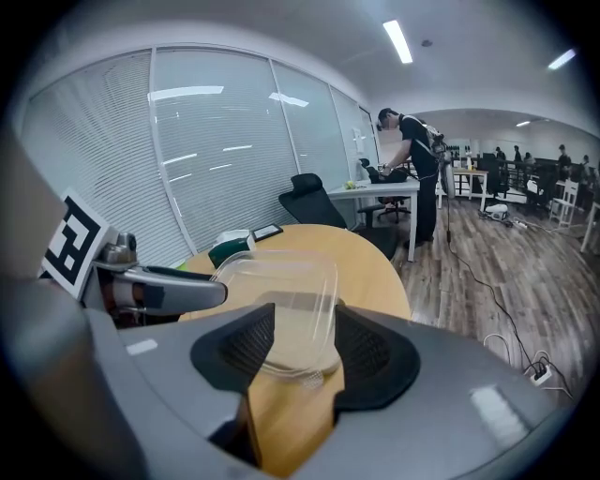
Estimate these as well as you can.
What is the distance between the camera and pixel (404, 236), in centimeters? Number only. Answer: 166.9
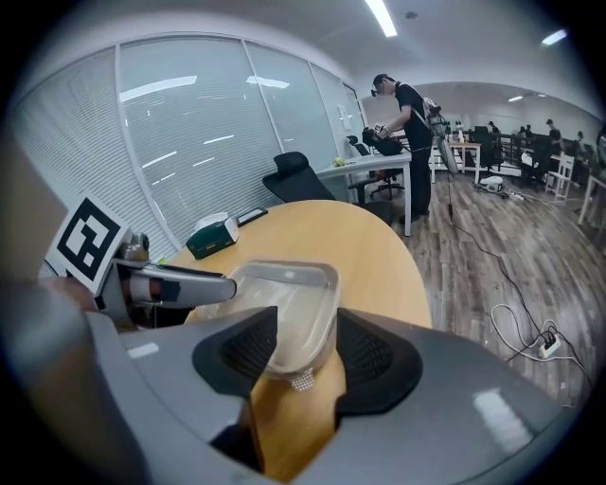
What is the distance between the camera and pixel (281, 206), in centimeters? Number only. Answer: 66.0
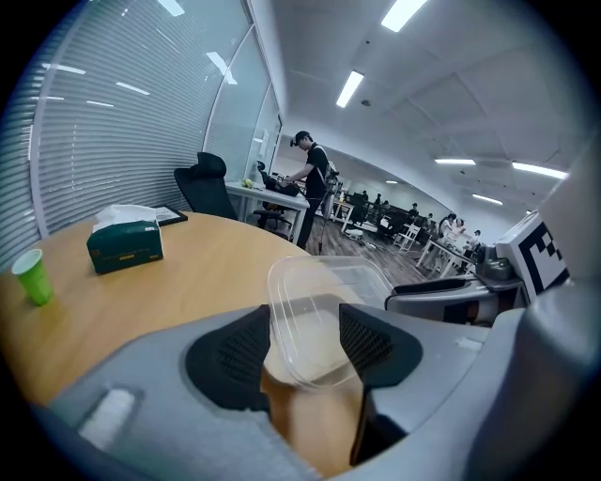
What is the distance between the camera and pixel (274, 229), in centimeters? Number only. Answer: 255.3
